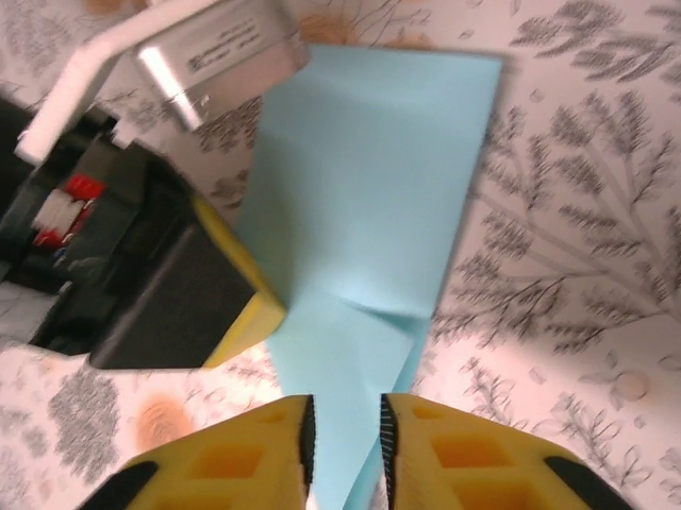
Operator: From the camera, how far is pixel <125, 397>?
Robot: Depth: 219 mm.
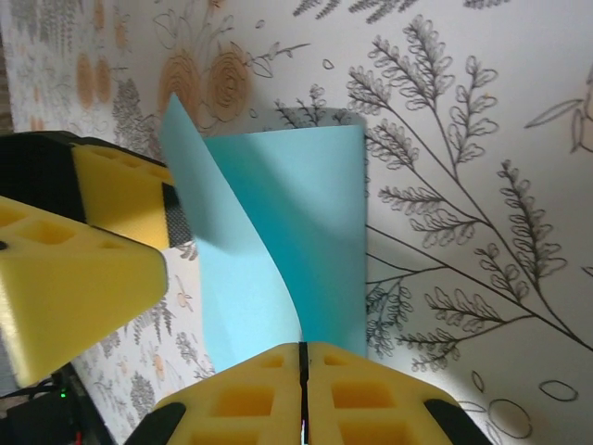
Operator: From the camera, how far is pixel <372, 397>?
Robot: Depth: 71 mm.
